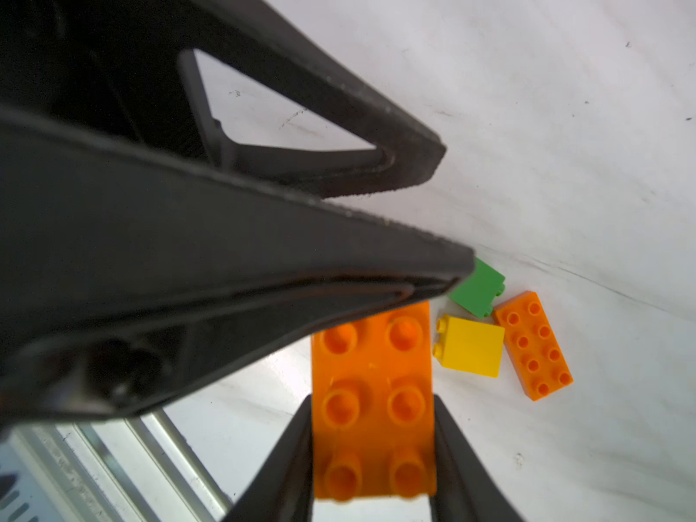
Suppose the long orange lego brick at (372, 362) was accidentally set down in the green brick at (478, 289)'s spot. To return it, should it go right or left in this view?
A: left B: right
A: left
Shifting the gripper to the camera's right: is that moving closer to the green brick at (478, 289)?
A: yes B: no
A: yes
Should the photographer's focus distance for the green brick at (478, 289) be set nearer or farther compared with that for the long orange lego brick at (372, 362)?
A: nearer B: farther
B: farther
